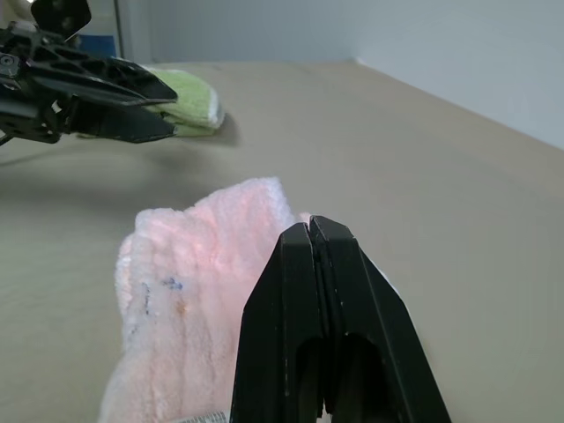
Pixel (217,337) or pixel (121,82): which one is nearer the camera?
pixel (217,337)
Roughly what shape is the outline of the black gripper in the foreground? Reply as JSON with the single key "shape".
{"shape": "triangle"}
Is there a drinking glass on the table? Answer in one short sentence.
No, there is no drinking glass on the table.
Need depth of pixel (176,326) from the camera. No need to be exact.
approximately 15 cm
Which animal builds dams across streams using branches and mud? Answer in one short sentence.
Beavers build dams across streams.
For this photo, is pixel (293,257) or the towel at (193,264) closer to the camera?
pixel (293,257)
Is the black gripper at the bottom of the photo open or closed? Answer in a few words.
It is closed.
